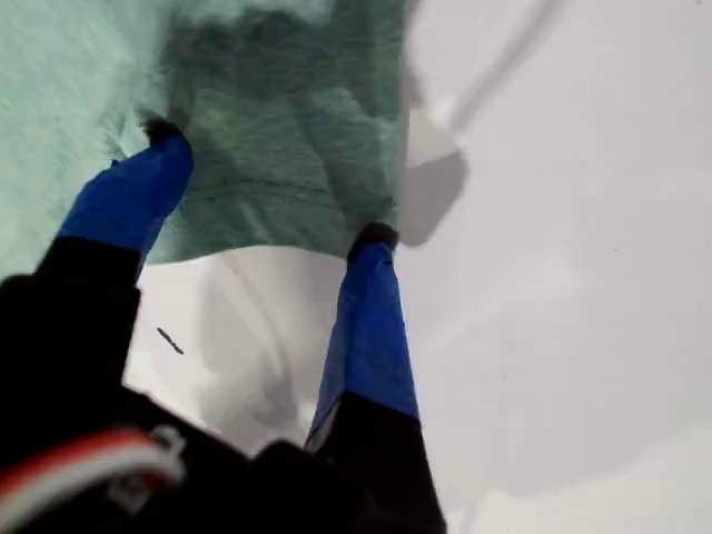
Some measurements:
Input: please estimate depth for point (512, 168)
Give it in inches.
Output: 7.1 inches
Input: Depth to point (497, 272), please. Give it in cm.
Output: 20.5 centimeters
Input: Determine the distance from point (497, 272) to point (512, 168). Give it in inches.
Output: 1.7 inches
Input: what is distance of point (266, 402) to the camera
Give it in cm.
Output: 28.1 centimeters
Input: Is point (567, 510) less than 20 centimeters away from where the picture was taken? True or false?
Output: false
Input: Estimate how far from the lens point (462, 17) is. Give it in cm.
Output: 15.6 centimeters
